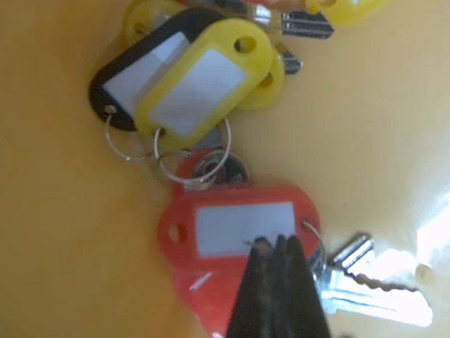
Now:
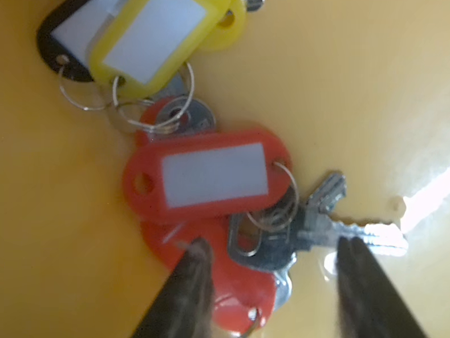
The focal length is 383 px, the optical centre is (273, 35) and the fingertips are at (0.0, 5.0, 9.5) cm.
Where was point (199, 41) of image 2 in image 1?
[238, 101]
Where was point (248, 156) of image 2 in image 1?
[278, 213]
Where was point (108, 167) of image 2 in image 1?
[146, 214]
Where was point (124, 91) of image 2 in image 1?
[164, 142]
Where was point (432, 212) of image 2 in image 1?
out of view
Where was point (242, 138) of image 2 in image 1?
[274, 195]
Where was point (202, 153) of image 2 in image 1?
[234, 208]
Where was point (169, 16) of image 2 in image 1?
[212, 78]
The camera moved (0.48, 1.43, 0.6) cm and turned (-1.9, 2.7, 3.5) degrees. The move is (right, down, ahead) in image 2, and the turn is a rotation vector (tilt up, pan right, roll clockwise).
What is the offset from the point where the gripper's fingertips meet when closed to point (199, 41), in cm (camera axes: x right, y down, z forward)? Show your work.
Match in image 1: (238, 101)
Lens distortion: small, but non-square pixels can throw off triangulation
Estimated depth ≈ 10.5 cm
Right of the camera = (x - centre x) × depth / focal length = (199 - 273) × 10.5 / 383 = -2.0 cm
Down from the camera = (y - centre y) × depth / focal length = (41 - 35) × 10.5 / 383 = 0.2 cm
Offset = (right, down, depth) - fingertips = (-2.0, 0.2, 10.5) - (0.0, 5.0, 9.5) = (-2.0, -4.8, 1.0) cm
Between the fingers? no
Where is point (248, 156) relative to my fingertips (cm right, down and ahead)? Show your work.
Match in image 1: (278, 213)
Lens distortion: small, but non-square pixels can throw off triangulation
Estimated depth ≈ 10.7 cm
Right of the camera ≈ -0.7 cm
Down from the camera ≈ 3.2 cm
Offset = (right, down, depth) - fingertips = (-0.7, 3.2, 10.7) - (0.0, 5.0, 9.5) = (-0.7, -1.8, 1.2) cm
Between the fingers? no
